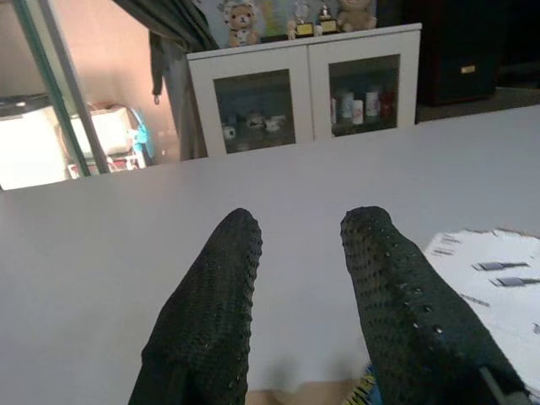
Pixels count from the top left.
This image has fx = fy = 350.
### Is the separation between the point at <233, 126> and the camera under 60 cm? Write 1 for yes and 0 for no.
0

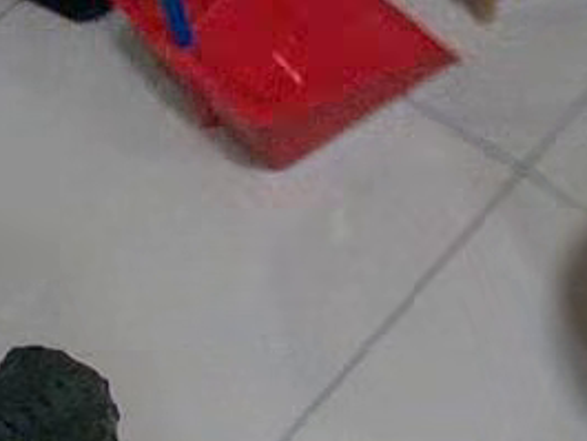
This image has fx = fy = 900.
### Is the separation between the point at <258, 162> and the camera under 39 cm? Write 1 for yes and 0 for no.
0

